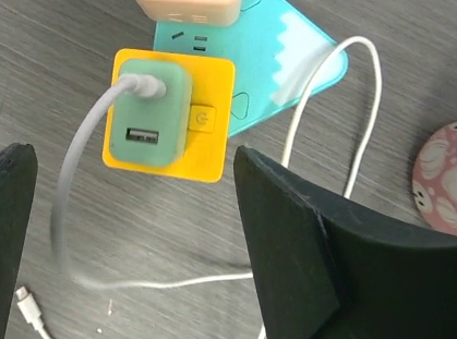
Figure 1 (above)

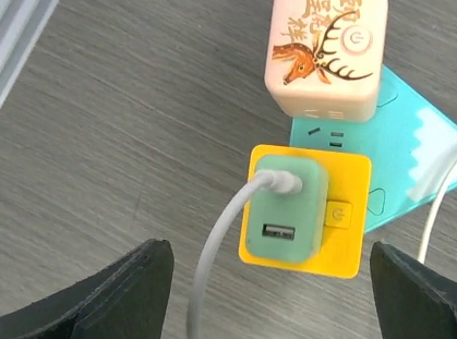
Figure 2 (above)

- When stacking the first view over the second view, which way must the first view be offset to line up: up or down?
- down
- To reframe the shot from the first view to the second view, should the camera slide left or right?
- left
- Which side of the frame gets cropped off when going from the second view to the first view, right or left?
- left
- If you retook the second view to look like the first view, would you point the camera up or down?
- down
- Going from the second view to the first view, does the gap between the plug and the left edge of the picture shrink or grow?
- shrink
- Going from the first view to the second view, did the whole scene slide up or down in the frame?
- down
